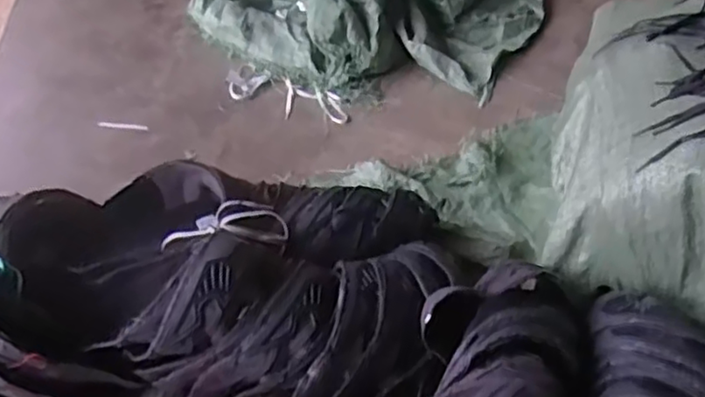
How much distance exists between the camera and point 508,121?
1.25 meters

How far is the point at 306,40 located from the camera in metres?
1.41

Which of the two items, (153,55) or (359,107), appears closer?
(359,107)

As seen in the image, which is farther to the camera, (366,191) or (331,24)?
(331,24)

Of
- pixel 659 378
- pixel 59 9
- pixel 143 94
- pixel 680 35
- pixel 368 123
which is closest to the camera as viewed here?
pixel 659 378

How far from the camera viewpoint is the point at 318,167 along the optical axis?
1219mm

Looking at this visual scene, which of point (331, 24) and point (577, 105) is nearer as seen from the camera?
point (577, 105)

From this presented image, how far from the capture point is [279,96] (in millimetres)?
1384

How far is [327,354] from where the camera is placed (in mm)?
750

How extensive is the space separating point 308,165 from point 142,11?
0.81 metres

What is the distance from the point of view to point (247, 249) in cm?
77.6

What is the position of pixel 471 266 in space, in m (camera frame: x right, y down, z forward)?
(0.174, 0.099, 0.965)

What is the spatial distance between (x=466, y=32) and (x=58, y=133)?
2.893 ft

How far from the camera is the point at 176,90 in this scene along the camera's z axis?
4.750ft

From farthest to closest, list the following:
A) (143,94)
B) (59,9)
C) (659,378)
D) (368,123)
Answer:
(59,9), (143,94), (368,123), (659,378)

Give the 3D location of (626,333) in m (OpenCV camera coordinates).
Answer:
(0.315, 0.155, 0.747)

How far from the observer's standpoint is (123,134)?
4.390 feet

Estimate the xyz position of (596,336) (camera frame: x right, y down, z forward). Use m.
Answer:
(0.287, 0.161, 0.765)

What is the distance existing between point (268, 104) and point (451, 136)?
38.7cm

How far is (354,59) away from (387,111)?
13.6 centimetres

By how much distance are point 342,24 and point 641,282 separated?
0.80 m

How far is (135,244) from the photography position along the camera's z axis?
0.96 meters

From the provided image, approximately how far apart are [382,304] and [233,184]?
11.47 inches
